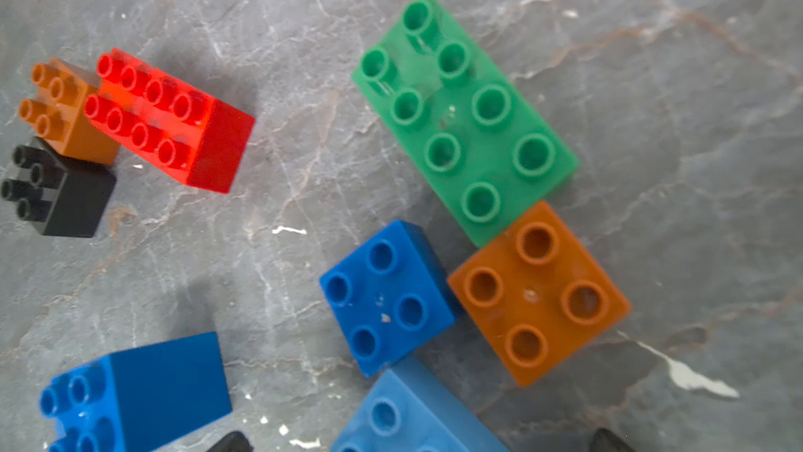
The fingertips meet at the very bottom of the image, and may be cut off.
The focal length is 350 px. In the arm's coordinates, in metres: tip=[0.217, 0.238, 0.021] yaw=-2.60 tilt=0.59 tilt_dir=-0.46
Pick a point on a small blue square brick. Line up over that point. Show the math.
Small blue square brick: at (127, 403)
Where the gripper would land: (423, 446)
Gap right in the image: about -0.092 m
Gap up in the image: about 0.005 m
Image right, in the arm's axes = (cos(yaw), sin(yaw)) = (cos(-2.60), sin(-2.60)) = (-0.857, -0.516)
Image up, in the arm's axes = (-sin(yaw), cos(yaw)) = (0.516, -0.857)
Move = gap right * image right + gap up * image up = -0.092 * (-0.857, -0.516) + 0.005 * (0.516, -0.857) = (0.081, 0.043) m
Goal = tip + move = (0.217, 0.238) + (0.081, 0.043) = (0.298, 0.281) m
Length of the move = sqrt(0.081^2 + 0.043^2) = 0.092 m
Lined up before moving (within 0.02 m)? 0.092 >= 0.02, so no
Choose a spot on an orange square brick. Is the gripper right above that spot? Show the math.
Orange square brick: at (540, 297)
Where the gripper would land: (423, 446)
Gap right in the image: about 0.031 m
Gap up in the image: about 0.040 m
Image right, in the arm's axes = (cos(yaw), sin(yaw)) = (cos(-2.60), sin(-2.60)) = (-0.857, -0.516)
Image up, in the arm's axes = (-sin(yaw), cos(yaw)) = (0.516, -0.857)
Move = gap right * image right + gap up * image up = 0.031 * (-0.857, -0.516) + 0.040 * (0.516, -0.857) = (-0.006, -0.050) m
Goal = tip + move = (0.217, 0.238) + (-0.006, -0.050) = (0.211, 0.188) m
Length of the move = sqrt((-0.006)^2 + (-0.050)^2) = 0.050 m
Lined up (within 0.02 m)? 0.050 >= 0.02, so no
